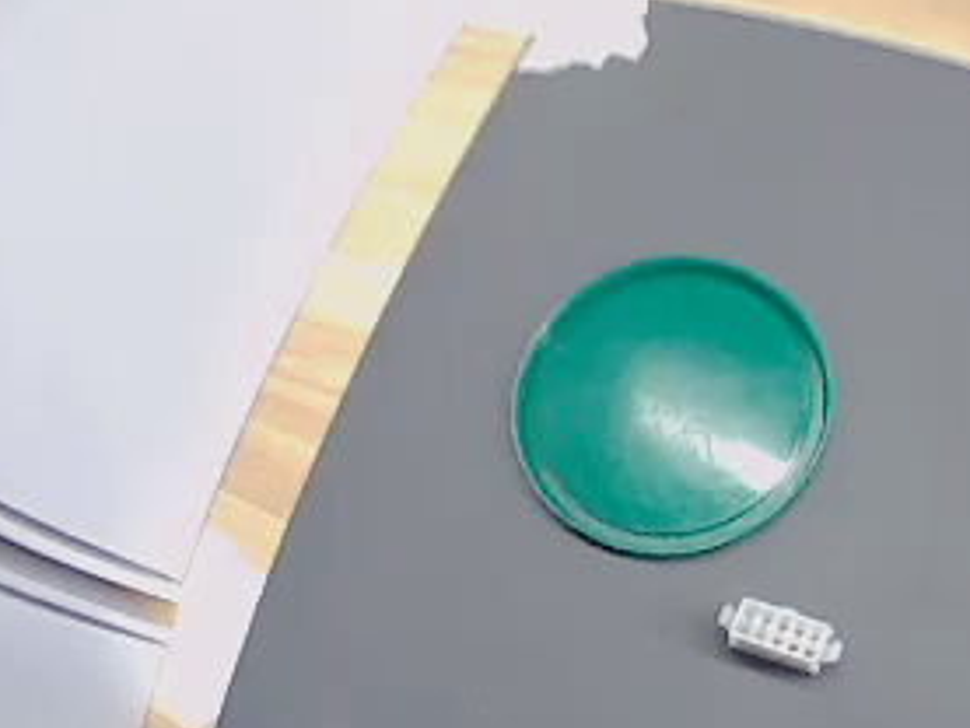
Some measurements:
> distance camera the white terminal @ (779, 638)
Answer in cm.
I'd say 23.1 cm.
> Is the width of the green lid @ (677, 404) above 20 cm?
Nope.
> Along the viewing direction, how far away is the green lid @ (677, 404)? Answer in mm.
The camera is 275 mm from the green lid @ (677, 404).
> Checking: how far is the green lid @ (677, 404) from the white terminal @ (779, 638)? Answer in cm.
The distance is about 7.5 cm.
